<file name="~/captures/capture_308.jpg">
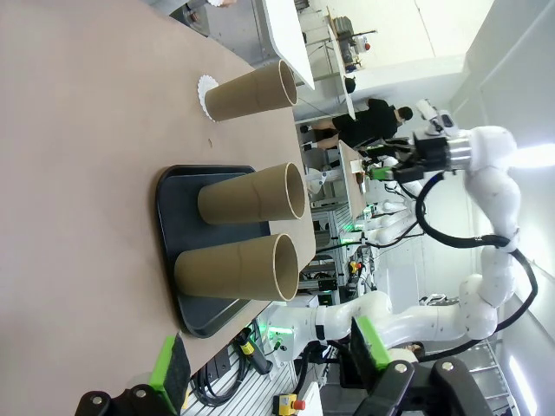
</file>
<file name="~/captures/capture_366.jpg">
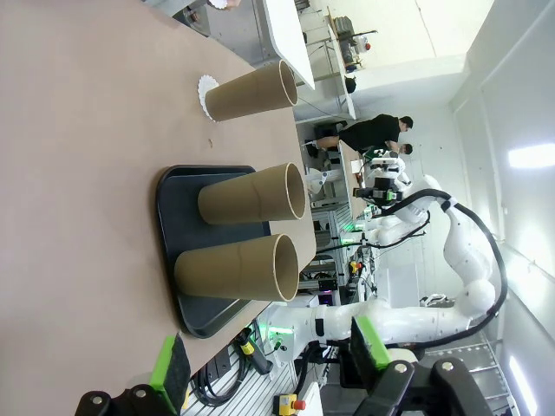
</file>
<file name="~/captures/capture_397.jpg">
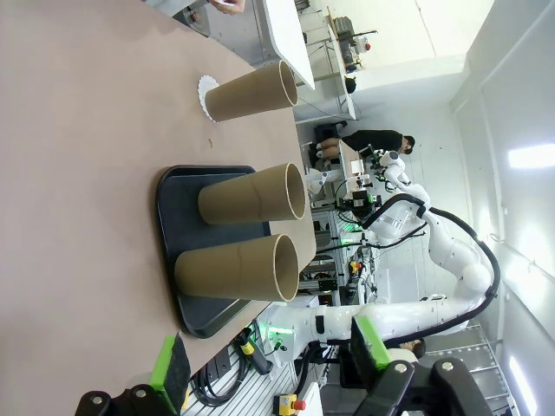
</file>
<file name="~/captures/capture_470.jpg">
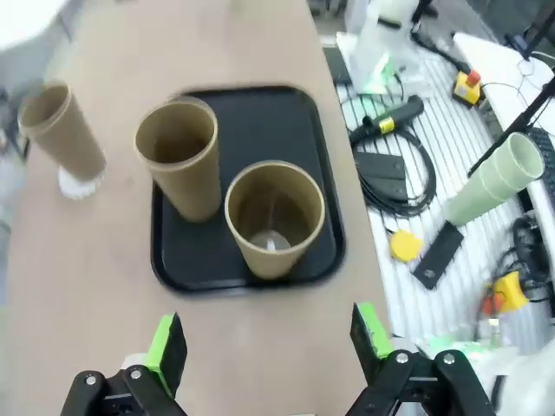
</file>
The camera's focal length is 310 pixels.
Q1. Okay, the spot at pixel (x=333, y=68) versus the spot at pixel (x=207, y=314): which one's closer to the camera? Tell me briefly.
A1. the spot at pixel (x=207, y=314)

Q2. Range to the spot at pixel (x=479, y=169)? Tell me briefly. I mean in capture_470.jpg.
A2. Roughly 48.4 centimeters.

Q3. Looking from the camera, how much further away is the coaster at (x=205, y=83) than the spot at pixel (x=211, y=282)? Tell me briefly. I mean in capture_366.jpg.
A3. Looks like 16.2 centimeters.

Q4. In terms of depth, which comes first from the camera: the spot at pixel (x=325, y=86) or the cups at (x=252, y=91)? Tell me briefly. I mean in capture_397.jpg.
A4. That's the cups at (x=252, y=91).

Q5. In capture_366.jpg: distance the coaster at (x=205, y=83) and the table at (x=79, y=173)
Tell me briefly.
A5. My estimate is 34.0 centimeters.

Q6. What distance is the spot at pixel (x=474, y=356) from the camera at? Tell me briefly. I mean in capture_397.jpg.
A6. Approximately 291.5 centimeters.

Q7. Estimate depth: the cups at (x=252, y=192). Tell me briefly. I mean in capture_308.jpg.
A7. It's about 44.5 centimeters away.

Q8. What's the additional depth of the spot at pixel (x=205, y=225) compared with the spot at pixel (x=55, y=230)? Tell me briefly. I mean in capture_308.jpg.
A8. 25.4 centimeters, approximately.

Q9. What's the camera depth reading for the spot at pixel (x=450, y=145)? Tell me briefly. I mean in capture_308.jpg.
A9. 54.3 centimeters or so.

